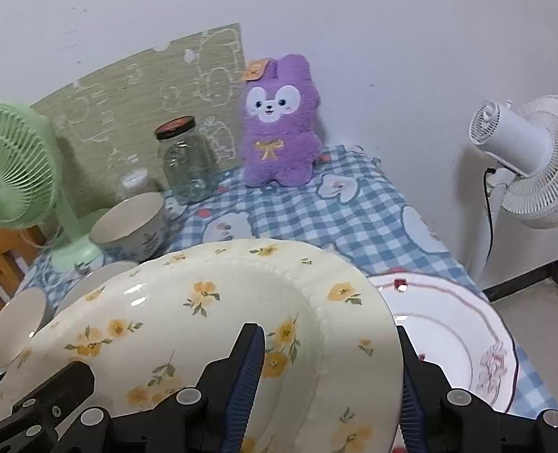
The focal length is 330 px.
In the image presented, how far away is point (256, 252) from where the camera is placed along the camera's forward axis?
6.96 inches

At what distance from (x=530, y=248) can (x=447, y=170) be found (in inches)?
22.72

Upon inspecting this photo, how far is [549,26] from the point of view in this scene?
0.499 m

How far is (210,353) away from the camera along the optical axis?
0.526ft

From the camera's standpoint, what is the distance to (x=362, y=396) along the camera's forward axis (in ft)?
0.263

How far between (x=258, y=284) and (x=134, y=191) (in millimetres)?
467

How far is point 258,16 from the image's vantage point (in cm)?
49.2

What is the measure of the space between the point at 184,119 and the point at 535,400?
590mm

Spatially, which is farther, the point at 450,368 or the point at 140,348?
the point at 450,368

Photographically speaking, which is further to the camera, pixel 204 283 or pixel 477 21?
pixel 477 21

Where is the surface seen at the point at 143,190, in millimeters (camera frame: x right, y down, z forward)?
(-242, -66, 556)

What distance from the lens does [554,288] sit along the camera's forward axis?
976 mm

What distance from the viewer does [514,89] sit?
1.958ft

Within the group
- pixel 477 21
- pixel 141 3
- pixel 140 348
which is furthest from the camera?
pixel 477 21

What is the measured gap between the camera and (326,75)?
1.851 feet

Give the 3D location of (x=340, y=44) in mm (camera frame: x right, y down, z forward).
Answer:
(102, -334, 534)

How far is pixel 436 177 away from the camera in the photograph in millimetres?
709

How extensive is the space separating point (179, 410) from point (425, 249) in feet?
1.098

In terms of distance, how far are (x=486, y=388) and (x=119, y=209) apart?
1.690ft

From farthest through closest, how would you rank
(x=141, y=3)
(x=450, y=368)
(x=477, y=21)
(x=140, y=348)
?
(x=477, y=21), (x=141, y=3), (x=450, y=368), (x=140, y=348)

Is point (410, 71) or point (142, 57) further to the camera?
point (410, 71)

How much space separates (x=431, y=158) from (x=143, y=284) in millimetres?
677

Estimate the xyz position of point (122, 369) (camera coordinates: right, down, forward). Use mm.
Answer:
(-88, 76, 155)
